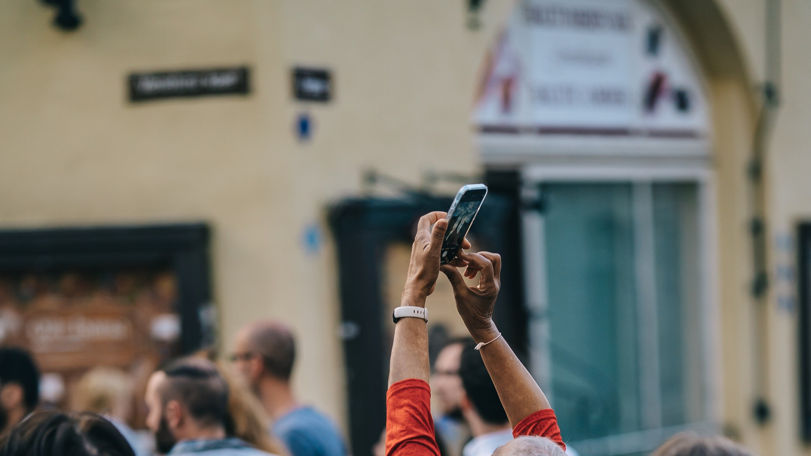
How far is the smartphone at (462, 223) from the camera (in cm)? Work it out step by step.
Edge pixels: (481, 183), (442, 264)
Real size parallel to the image plane: about 15.6 cm
Apparent size = sqrt((481 - 442)^2 + (264 - 183)^2) = 90 px
Focal length: about 3480 px
Distance = focal length * real size / apparent size = 3480 * 15.6 / 90 = 603.2 cm
